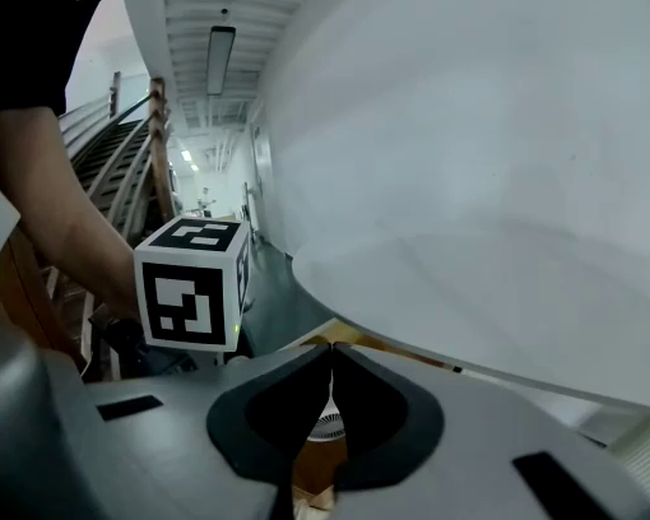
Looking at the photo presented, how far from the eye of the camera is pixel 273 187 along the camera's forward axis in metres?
2.26

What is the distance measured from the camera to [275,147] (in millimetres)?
1887

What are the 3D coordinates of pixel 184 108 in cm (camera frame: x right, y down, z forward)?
(-226.3, -229.0, 209.4)

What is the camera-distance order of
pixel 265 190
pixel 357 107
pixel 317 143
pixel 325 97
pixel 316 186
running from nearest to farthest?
pixel 357 107
pixel 325 97
pixel 317 143
pixel 316 186
pixel 265 190

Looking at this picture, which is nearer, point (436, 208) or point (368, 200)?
point (436, 208)

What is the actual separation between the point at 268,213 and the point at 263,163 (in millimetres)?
728

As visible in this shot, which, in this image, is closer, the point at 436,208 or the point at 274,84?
the point at 436,208

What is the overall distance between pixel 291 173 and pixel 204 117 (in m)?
2.37

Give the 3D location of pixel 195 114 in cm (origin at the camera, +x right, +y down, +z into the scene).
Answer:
(-222.6, -237.9, 235.1)

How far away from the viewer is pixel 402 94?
1.925 feet

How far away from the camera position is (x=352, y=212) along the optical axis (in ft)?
3.61

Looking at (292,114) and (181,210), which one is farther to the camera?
(181,210)

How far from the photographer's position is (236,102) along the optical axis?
2.35 meters

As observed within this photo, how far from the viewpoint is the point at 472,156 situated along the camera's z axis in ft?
1.54

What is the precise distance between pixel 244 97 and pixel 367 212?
2.74m

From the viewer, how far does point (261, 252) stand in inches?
114.06

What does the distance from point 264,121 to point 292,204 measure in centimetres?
128.0

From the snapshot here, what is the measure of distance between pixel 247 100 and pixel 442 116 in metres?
2.96

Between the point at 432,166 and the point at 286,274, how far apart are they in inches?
72.68

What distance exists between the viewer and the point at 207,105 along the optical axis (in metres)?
2.07

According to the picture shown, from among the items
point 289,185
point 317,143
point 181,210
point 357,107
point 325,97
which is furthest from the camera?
point 181,210

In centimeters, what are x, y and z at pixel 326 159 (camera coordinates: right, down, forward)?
(0.8, -66.3, 116.6)

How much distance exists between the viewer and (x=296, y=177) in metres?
1.63
